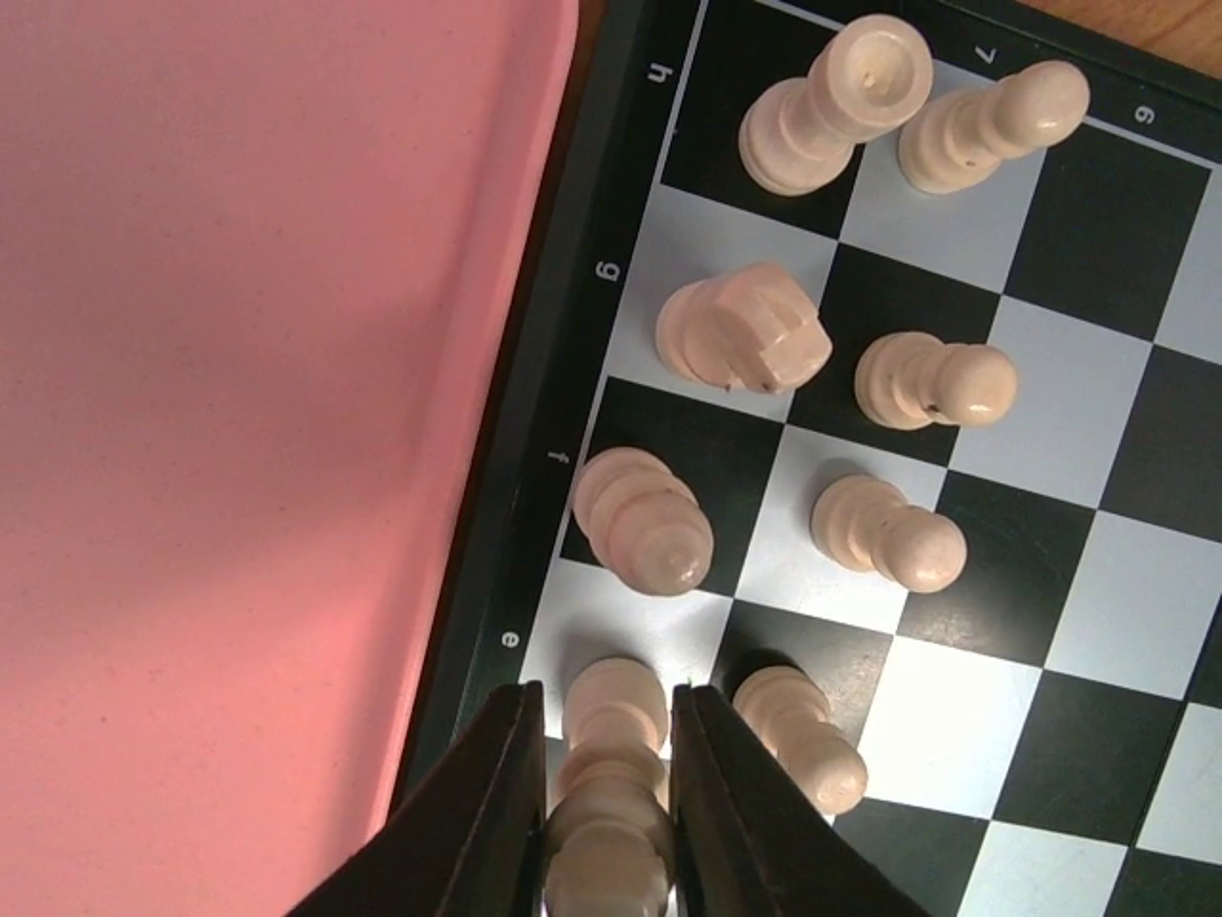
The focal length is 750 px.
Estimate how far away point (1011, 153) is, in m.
0.107
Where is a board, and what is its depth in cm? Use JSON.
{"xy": [1028, 707], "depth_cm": 14.1}
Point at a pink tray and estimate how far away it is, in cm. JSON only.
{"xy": [264, 199], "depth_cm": 12.5}
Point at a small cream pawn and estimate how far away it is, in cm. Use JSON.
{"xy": [863, 524], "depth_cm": 11.8}
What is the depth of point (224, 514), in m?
0.131
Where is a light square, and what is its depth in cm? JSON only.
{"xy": [1054, 444], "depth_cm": 13.4}
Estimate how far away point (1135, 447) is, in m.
0.136
